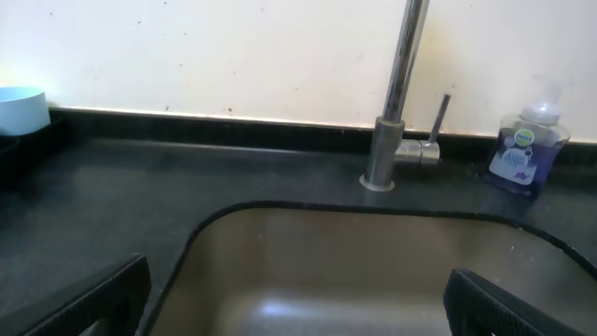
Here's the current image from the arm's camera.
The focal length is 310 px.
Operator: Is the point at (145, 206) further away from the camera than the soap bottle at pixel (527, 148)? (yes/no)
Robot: no
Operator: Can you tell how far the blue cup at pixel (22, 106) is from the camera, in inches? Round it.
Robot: About 16 in from the camera.
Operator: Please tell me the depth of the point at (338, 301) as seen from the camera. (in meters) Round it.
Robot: Around 0.43 m.
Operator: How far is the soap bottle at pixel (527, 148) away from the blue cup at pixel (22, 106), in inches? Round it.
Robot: About 27 in apart.
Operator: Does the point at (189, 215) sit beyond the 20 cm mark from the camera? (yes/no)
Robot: yes
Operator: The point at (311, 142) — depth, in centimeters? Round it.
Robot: It's 48 cm away.
